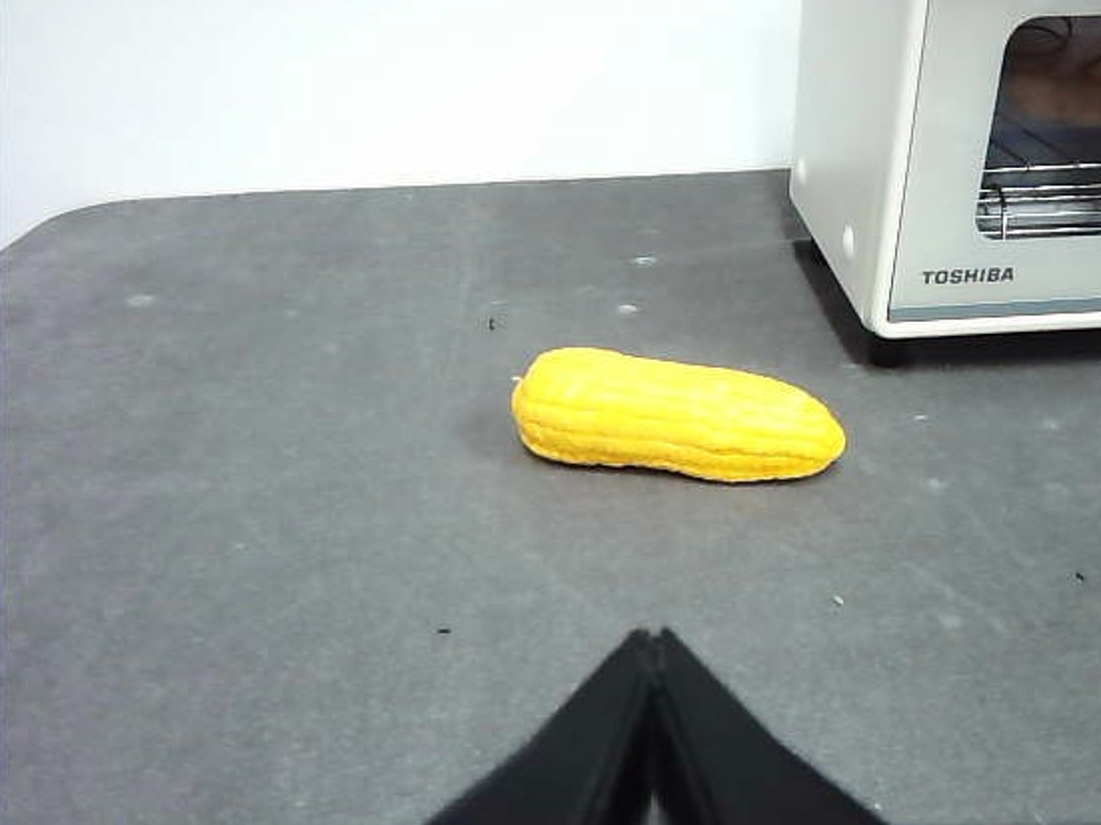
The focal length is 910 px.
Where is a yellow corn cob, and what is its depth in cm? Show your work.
Pixel: (588, 406)
Endpoints: (512, 397), (843, 437)
Size in the image = √((843 − 512)² + (437 − 397)²) = 333 px
True size ≈ 13.4 cm
Depth = focal length × true size / size in the image = 910 × 13.4 / 333 = 36.6 cm
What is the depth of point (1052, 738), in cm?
25.7
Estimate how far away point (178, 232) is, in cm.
63.7
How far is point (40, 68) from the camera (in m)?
0.644
